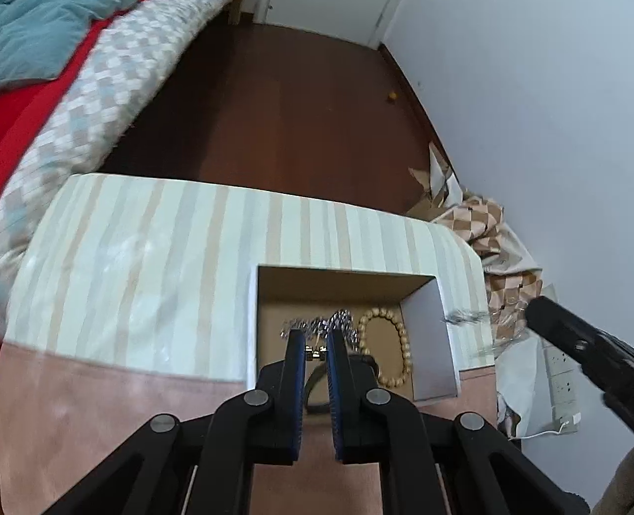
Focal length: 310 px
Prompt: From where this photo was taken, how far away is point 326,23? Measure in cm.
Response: 170.7

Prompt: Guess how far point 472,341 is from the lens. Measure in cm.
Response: 34.4

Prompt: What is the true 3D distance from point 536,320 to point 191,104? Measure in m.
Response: 1.281

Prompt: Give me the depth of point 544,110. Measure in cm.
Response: 68.3

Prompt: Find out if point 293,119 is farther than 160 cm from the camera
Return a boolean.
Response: false

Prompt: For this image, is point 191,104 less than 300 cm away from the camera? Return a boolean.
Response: true

